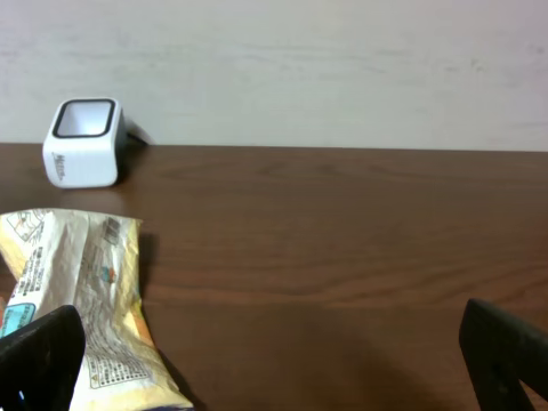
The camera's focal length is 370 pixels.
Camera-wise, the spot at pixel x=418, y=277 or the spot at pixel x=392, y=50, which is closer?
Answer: spot at pixel x=418, y=277
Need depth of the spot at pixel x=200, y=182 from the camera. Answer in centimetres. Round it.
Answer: 49
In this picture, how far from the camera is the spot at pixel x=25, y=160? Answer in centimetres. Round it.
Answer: 54
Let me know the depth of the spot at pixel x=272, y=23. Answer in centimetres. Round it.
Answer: 50
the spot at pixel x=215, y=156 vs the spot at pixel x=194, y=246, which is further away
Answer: spot at pixel x=215, y=156
